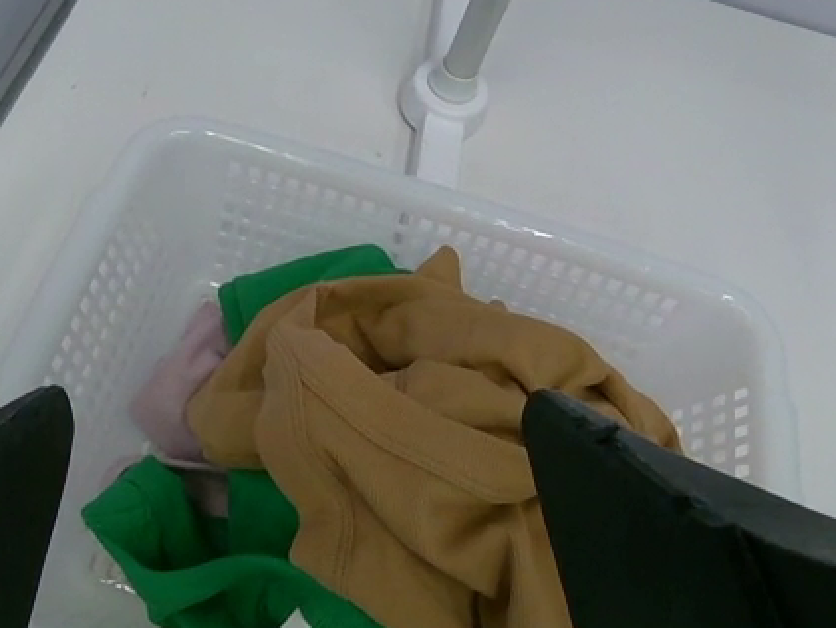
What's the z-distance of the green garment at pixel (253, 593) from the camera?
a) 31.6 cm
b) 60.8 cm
a)
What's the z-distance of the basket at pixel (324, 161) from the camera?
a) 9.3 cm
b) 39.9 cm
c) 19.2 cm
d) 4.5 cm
b)
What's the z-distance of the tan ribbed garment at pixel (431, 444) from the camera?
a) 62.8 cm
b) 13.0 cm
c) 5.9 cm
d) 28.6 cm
d)
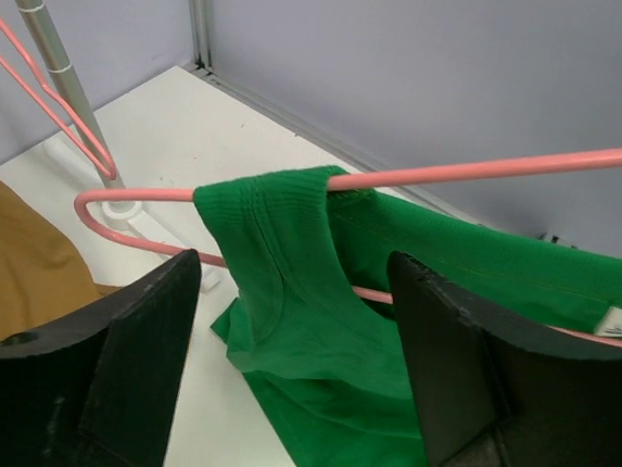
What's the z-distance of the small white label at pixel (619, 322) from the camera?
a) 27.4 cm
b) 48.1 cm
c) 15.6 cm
c)
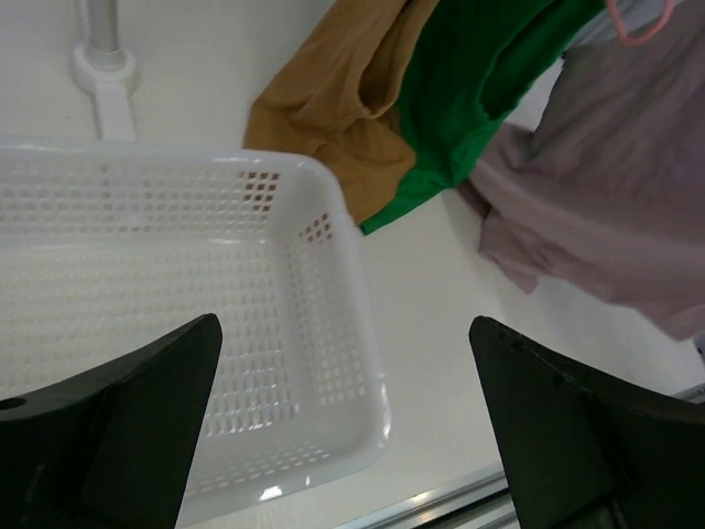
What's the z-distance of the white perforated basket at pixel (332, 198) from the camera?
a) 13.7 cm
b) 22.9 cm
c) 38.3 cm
c)
